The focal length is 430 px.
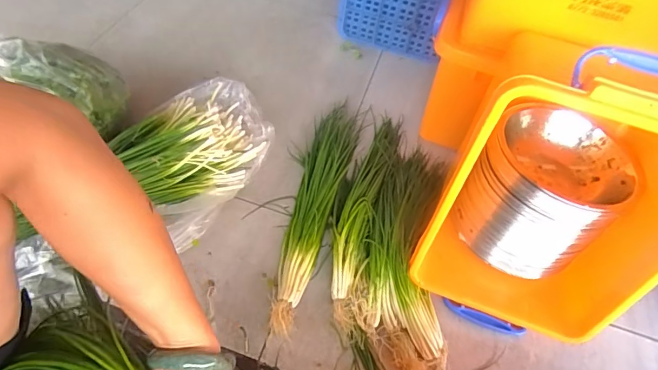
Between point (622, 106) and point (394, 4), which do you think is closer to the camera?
point (622, 106)

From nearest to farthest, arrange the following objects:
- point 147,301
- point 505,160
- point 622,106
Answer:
point 147,301, point 622,106, point 505,160

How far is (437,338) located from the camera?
613mm

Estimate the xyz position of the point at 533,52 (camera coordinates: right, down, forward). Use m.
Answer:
(0.291, -0.189, 0.613)

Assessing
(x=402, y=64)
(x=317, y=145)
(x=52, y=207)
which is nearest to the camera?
(x=52, y=207)

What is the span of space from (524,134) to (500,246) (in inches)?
6.64

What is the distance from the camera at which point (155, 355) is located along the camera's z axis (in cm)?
35.6

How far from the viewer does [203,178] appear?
26.38 inches

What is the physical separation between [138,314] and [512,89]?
39.8cm

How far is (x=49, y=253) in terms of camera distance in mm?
557

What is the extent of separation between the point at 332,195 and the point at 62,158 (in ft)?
1.628

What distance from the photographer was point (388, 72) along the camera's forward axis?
1.035 metres

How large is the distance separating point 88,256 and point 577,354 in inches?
25.90

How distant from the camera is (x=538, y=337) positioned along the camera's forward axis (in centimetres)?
64.6

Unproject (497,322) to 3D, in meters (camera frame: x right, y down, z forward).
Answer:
(0.249, 0.202, 0.649)

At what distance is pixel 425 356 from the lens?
596 mm

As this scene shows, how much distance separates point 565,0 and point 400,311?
47.6cm

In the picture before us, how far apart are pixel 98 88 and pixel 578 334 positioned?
2.624 feet

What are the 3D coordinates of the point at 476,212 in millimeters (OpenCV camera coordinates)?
(213, 40, 630)

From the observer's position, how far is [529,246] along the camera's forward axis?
0.609m

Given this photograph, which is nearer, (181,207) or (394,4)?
(181,207)

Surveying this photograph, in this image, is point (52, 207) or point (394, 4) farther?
point (394, 4)

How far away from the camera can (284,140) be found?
2.699 ft
